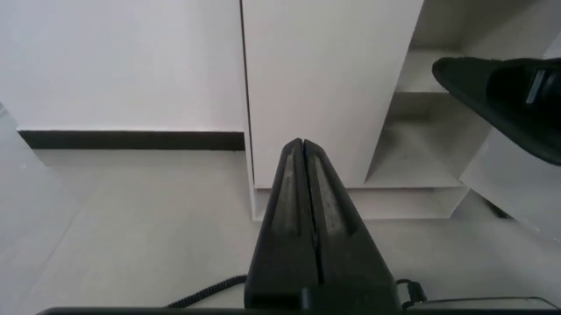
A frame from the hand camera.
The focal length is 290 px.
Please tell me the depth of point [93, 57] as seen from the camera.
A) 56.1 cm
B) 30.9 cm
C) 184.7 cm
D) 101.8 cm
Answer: A
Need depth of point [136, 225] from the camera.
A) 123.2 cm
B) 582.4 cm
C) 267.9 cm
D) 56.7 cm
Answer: D
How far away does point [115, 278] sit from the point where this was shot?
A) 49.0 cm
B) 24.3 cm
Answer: A
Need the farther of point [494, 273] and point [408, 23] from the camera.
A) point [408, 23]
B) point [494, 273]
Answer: B
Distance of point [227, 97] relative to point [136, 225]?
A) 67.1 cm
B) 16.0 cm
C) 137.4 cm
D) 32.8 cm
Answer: D
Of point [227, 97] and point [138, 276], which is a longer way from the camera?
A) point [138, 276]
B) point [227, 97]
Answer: B
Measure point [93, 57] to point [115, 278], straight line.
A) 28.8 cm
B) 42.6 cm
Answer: B
